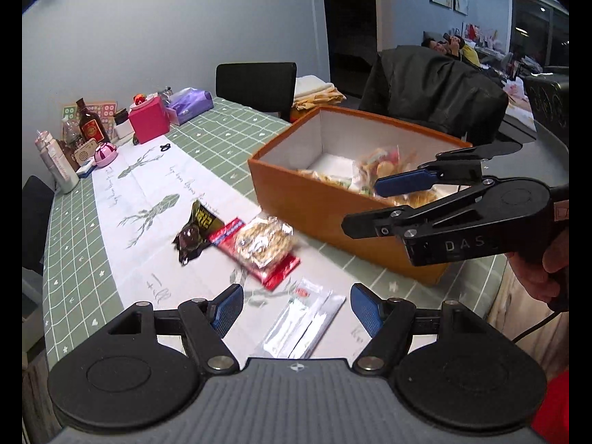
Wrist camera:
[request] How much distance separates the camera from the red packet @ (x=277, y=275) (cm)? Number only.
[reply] 34.6
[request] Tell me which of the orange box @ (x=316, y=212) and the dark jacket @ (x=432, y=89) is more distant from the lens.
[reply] dark jacket
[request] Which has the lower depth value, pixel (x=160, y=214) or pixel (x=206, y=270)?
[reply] pixel (x=206, y=270)
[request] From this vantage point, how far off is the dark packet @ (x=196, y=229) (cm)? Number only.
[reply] 38.9
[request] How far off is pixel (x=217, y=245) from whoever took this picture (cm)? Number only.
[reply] 38.7
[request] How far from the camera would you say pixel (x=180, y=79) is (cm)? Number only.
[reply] 92.4
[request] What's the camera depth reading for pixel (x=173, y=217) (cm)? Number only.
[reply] 45.5
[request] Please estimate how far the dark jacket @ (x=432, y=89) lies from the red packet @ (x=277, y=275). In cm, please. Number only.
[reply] 71.3
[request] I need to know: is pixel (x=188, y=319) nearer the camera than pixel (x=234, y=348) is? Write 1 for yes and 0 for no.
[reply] 1
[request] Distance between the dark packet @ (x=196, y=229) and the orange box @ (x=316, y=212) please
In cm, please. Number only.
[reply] 19.5
